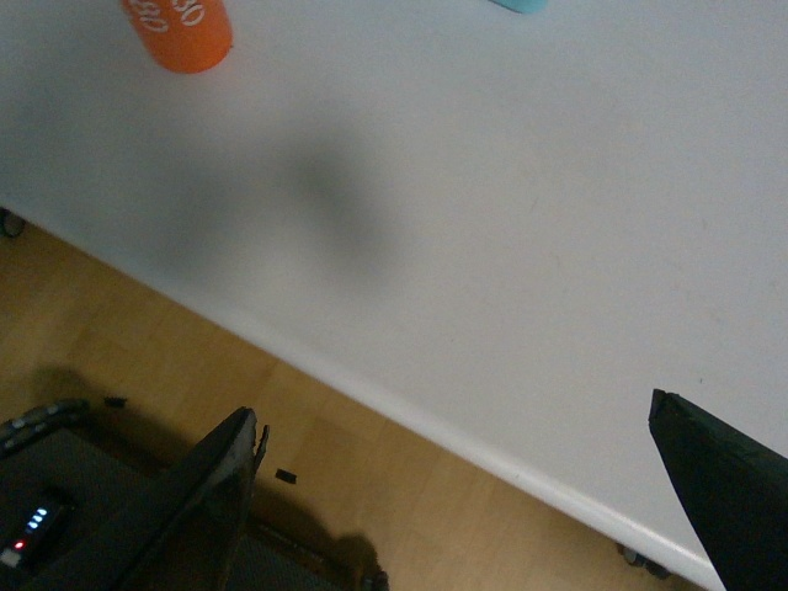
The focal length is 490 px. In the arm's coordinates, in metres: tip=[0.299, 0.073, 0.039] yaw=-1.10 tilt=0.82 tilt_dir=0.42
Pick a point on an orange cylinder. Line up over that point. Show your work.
Orange cylinder: at (187, 33)
Going straight down, the gripper lands at: (369, 446)
Offset right in the image: about -0.102 m
Offset up in the image: about 0.178 m
Image right, in the arm's axes = (cos(yaw), sin(yaw)) = (cos(-1.10), sin(-1.10)) = (0.454, -0.891)
Image up, in the arm's axes = (-sin(yaw), cos(yaw)) = (0.891, 0.454)
Move = offset right * image right + offset up * image up = -0.102 * (0.454, -0.891) + 0.178 * (0.891, 0.454) = (0.112, 0.172) m
New position = tip + move = (0.299, 0.073) + (0.112, 0.172) = (0.411, 0.245) m
Length of the move = sqrt(0.112^2 + 0.172^2) = 0.205 m
Lined up before moving (within 0.02 m)? 0.205 >= 0.02, so no
